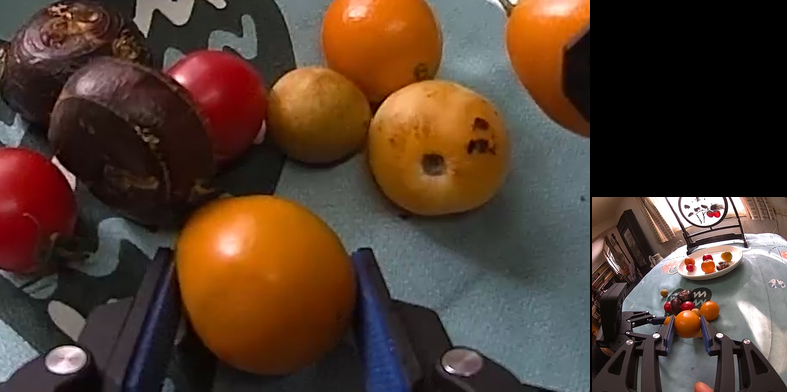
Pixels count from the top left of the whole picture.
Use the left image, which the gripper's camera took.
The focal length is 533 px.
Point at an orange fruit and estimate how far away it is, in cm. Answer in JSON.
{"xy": [264, 284], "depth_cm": 9.7}
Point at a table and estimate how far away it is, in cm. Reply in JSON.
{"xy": [566, 252], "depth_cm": 13.7}
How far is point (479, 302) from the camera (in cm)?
12.9
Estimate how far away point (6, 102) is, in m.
0.146
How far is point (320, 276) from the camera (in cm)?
10.1
